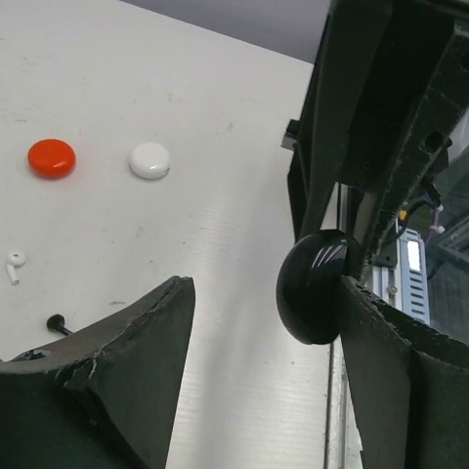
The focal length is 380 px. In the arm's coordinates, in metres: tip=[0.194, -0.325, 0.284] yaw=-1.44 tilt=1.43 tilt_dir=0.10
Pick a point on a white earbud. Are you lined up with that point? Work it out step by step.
White earbud: pixel (15, 265)
Spot straight below the gripper: (199, 394)
Offset right in the image ≈ -0.196 m
Offset up in the image ≈ 0.108 m
Image right, in the arm's axes = (cos(yaw), sin(yaw)) = (cos(-1.44), sin(-1.44)) = (0.130, -0.991)
Image up, in the arm's axes = (-sin(yaw), cos(yaw)) = (0.991, 0.130)
Move = offset right * image right + offset up * image up = -0.196 * (0.130, -0.991) + 0.108 * (0.991, 0.130) = (0.082, 0.208) m
Target = tip + move = (0.194, -0.325) + (0.082, 0.208) = (0.276, -0.117) m
Length of the move = sqrt(0.082^2 + 0.208^2) = 0.224 m
Lined up (within 0.02 m)? 0.224 >= 0.02, so no
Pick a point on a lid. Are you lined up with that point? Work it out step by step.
Lid: pixel (312, 287)
Spot straight below the gripper: (199, 394)
Offset right in the image ≈ 0.017 m
Offset up in the image ≈ -0.002 m
Image right, in the arm's axes = (cos(yaw), sin(yaw)) = (cos(-1.44), sin(-1.44)) = (0.130, -0.991)
Image up, in the arm's axes = (-sin(yaw), cos(yaw)) = (0.991, 0.130)
Move = offset right * image right + offset up * image up = 0.017 * (0.130, -0.991) + (-0.002) * (0.991, 0.130) = (0.000, -0.017) m
Target = tip + move = (0.194, -0.325) + (0.000, -0.017) = (0.194, -0.342) m
Length of the move = sqrt(0.000^2 + (-0.017)^2) = 0.017 m
Lined up (within 0.02 m)? 0.017 < 0.02, so yes
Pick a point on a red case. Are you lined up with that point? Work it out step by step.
Red case: pixel (51, 158)
Spot straight below the gripper: (199, 394)
Offset right in the image ≈ -0.192 m
Offset up in the image ≈ 0.233 m
Image right, in the arm's axes = (cos(yaw), sin(yaw)) = (cos(-1.44), sin(-1.44)) = (0.130, -0.991)
Image up, in the arm's axes = (-sin(yaw), cos(yaw)) = (0.991, 0.130)
Move = offset right * image right + offset up * image up = -0.192 * (0.130, -0.991) + 0.233 * (0.991, 0.130) = (0.206, 0.221) m
Target = tip + move = (0.194, -0.325) + (0.206, 0.221) = (0.400, -0.104) m
Length of the move = sqrt(0.206^2 + 0.221^2) = 0.302 m
Lined up (within 0.02 m)? 0.302 >= 0.02, so no
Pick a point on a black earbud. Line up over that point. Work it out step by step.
Black earbud: pixel (58, 322)
Spot straight below the gripper: (199, 394)
Offset right in the image ≈ -0.140 m
Offset up in the image ≈ 0.054 m
Image right, in the arm's axes = (cos(yaw), sin(yaw)) = (cos(-1.44), sin(-1.44)) = (0.130, -0.991)
Image up, in the arm's axes = (-sin(yaw), cos(yaw)) = (0.991, 0.130)
Move = offset right * image right + offset up * image up = -0.140 * (0.130, -0.991) + 0.054 * (0.991, 0.130) = (0.035, 0.146) m
Target = tip + move = (0.194, -0.325) + (0.035, 0.146) = (0.229, -0.179) m
Length of the move = sqrt(0.035^2 + 0.146^2) = 0.150 m
Lined up before moving (within 0.02 m)? 0.150 >= 0.02, so no
